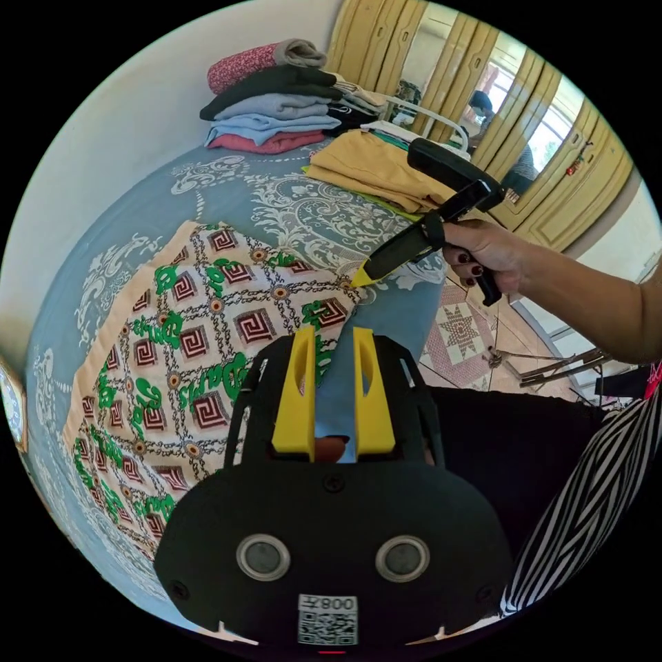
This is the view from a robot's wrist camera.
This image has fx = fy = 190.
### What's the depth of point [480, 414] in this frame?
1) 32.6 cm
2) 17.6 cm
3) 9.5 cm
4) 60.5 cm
2

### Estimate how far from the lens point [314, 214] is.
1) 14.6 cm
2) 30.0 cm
2

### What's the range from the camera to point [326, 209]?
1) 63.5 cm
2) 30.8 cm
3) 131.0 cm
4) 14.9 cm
2

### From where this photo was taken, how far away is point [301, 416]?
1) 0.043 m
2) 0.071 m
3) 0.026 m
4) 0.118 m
2

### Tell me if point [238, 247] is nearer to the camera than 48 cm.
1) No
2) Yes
2

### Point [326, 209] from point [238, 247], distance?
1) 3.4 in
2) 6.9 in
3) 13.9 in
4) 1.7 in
2

